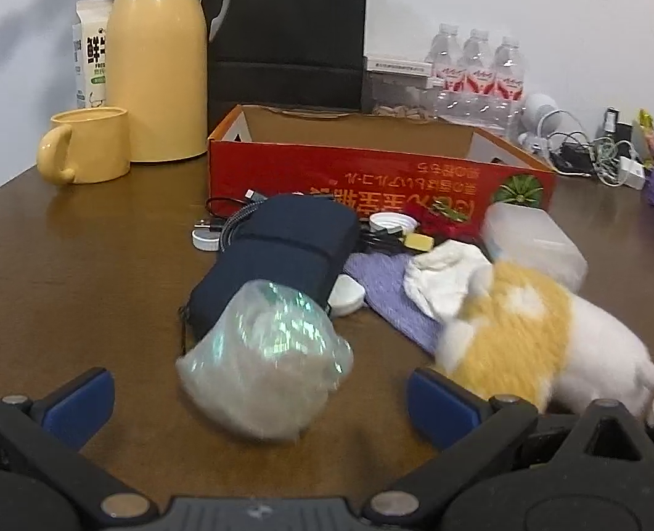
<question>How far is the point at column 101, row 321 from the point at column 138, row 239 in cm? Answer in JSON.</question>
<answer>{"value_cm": 11.9}</answer>
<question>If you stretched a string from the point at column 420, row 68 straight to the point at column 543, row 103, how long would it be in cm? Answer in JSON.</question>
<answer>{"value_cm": 29.9}</answer>
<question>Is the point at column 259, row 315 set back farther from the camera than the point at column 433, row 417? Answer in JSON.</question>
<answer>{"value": true}</answer>
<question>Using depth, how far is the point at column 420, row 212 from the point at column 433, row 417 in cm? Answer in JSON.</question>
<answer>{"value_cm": 26.7}</answer>
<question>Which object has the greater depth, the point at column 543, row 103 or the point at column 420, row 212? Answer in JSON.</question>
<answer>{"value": "point at column 543, row 103"}</answer>
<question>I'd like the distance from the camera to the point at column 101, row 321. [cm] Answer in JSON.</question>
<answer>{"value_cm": 24.8}</answer>
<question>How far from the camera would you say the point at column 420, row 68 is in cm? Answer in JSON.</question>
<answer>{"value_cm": 61.9}</answer>
